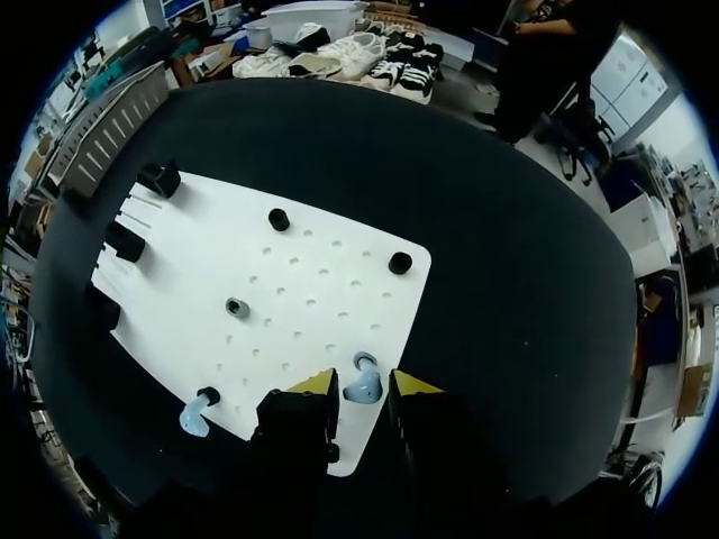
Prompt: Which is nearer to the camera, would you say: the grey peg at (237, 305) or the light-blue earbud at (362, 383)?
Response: Between the grey peg at (237, 305) and the light-blue earbud at (362, 383), the one closer to the camera is the light-blue earbud.

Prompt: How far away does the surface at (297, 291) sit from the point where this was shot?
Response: Judging by eye, the surface at (297, 291) is 5.4 in from the camera.

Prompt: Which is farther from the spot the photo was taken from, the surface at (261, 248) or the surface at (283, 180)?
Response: Measured from the camera, the farther of the surface at (261, 248) and the surface at (283, 180) is the surface at (283, 180).

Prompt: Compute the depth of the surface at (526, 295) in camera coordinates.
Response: Seen from the camera, the surface at (526, 295) lies at a depth of 6.2 in.

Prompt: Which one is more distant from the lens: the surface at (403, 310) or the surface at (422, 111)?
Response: Between the surface at (403, 310) and the surface at (422, 111), the more distant from the lens is the surface at (422, 111).

